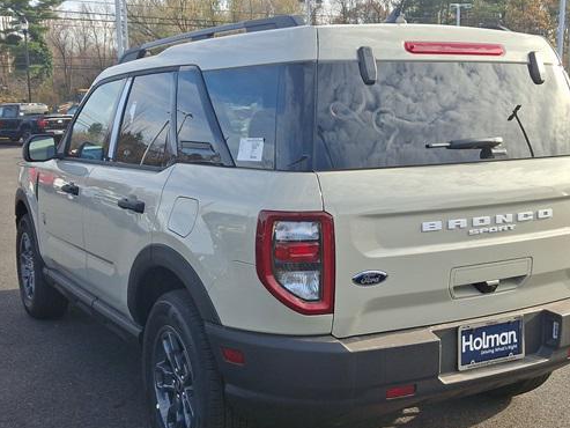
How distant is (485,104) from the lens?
3050mm

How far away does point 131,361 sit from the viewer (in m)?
4.62

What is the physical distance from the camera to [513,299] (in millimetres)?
2979

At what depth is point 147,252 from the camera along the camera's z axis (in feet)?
10.9

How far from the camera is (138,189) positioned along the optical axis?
3495mm

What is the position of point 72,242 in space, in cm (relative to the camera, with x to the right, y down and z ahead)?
(-140, 19, 453)

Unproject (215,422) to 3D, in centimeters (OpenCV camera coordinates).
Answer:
(-29, 88, 288)

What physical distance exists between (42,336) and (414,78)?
3.60 m

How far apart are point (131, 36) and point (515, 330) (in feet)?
164

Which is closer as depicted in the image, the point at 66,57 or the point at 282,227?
the point at 282,227

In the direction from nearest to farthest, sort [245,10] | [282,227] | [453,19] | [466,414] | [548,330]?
[282,227] < [548,330] < [466,414] < [453,19] < [245,10]

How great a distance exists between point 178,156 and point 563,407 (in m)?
2.52

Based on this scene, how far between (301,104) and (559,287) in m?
1.50

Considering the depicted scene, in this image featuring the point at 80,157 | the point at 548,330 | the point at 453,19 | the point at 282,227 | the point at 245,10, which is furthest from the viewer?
the point at 245,10

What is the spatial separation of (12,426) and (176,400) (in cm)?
106

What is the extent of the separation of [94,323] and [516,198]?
3.70 metres

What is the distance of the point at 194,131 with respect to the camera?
3.23m

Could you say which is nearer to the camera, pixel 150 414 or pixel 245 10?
pixel 150 414

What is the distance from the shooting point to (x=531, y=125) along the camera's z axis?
3184 millimetres

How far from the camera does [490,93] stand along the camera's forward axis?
3.09m

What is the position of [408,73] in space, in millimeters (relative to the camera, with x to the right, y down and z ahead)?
(523, -593, 2907)

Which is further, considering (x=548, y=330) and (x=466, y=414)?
(x=466, y=414)

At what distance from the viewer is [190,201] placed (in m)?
3.02
